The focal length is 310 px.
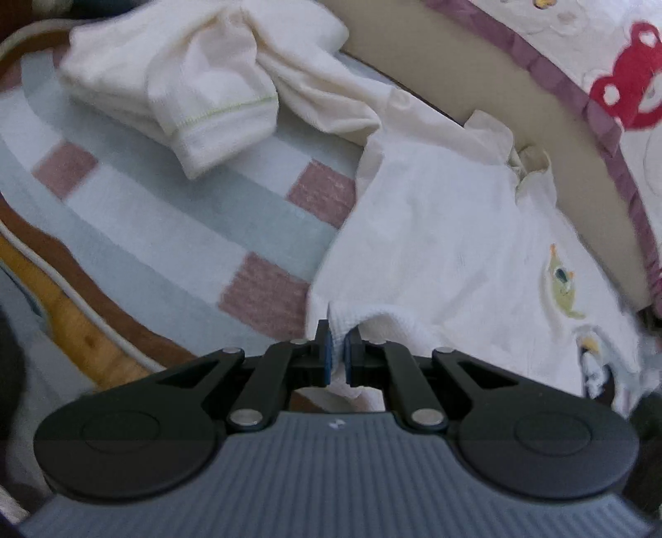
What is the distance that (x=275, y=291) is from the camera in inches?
9.38

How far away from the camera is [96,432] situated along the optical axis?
0.042 m

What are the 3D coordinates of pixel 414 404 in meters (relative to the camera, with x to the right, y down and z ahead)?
(0.018, 0.034, 0.064)

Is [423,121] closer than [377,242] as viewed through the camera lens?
No

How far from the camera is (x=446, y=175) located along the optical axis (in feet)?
1.271

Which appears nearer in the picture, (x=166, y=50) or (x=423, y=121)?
(x=166, y=50)

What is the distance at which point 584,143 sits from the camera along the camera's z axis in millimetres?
418

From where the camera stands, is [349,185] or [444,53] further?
[444,53]

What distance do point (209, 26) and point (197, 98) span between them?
7.3 cm

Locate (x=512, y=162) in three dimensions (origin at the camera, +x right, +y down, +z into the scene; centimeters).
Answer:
(31.3, -16.7, 47.0)

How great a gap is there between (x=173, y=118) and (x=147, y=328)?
153 millimetres

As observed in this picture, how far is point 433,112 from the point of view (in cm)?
40.8

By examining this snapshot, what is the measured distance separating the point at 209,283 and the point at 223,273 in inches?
0.53

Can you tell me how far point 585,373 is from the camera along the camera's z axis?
37.1 cm

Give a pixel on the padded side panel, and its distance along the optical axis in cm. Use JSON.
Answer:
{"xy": [455, 70], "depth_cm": 44.1}

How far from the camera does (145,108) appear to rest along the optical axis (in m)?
0.204

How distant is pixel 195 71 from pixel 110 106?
11.2 cm

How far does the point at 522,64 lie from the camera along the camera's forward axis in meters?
0.376
